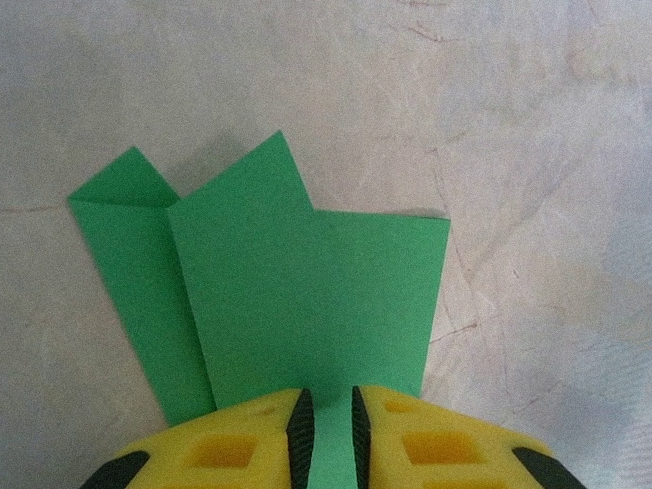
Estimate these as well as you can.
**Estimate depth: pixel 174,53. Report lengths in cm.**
6.1 cm

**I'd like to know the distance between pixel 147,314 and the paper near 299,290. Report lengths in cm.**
2.9 cm

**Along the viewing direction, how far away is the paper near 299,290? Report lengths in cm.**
8.3 cm

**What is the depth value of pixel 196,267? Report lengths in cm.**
7.1 cm

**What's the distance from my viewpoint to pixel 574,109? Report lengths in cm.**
13.2 cm

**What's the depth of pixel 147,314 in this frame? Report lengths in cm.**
6.8 cm

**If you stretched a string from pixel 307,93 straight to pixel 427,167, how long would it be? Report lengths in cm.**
3.7 cm

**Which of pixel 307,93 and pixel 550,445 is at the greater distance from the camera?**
pixel 550,445

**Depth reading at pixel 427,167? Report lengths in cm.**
9.8 cm

